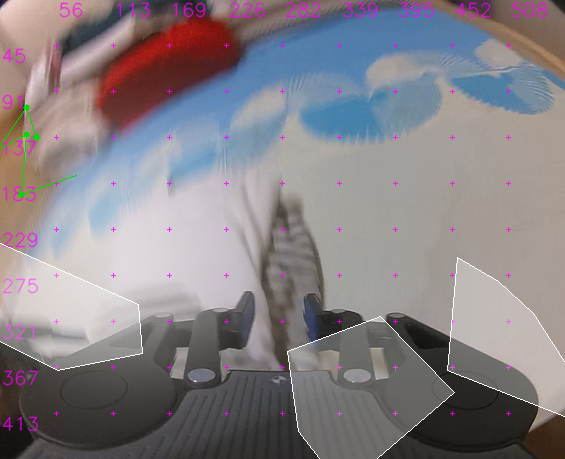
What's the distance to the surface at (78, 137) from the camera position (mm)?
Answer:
804 mm
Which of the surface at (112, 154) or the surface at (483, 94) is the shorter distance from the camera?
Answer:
the surface at (483, 94)
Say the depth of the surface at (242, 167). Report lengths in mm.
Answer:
431 mm
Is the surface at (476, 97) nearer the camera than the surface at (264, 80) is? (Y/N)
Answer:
Y
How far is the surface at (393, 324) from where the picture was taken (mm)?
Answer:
83 mm
